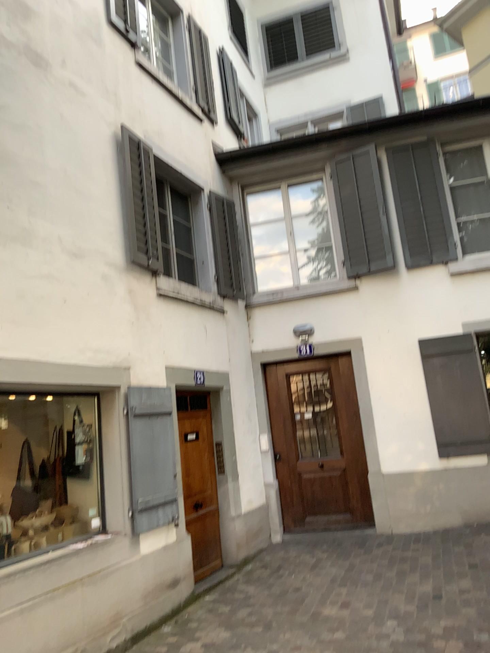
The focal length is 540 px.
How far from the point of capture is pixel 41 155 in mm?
4246

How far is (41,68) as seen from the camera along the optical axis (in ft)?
14.3

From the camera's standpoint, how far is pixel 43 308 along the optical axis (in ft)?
13.1

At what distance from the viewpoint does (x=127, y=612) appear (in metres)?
4.25

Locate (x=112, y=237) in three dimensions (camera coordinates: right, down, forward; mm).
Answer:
(-1207, -790, 4922)

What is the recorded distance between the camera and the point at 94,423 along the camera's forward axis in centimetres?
464

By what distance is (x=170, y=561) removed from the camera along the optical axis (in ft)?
15.9

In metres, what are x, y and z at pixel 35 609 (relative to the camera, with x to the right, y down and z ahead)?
(-1.33, 1.81, 3.45)

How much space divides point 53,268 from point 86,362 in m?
0.77

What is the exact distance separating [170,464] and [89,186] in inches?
101

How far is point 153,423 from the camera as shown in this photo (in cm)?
481

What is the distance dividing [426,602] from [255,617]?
4.33 ft

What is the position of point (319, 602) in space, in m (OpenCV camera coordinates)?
(0.60, 2.27, 4.45)

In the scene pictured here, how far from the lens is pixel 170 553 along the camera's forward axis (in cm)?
486

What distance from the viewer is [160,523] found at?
4770 mm
